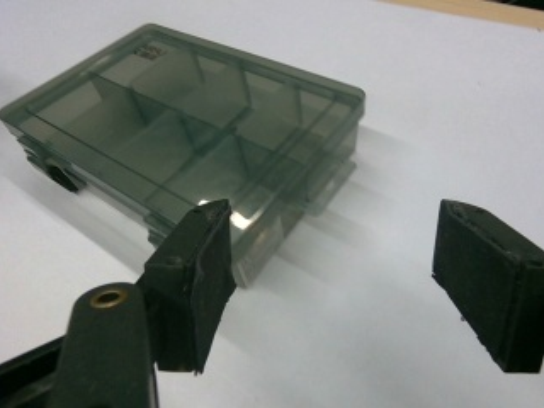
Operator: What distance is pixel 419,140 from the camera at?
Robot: approximately 25.1 cm
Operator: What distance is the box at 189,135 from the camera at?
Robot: approximately 25.1 cm
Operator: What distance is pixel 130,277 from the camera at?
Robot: approximately 21.5 cm
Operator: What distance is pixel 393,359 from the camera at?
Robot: approximately 16.9 cm
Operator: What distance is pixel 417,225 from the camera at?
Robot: approximately 21.0 cm
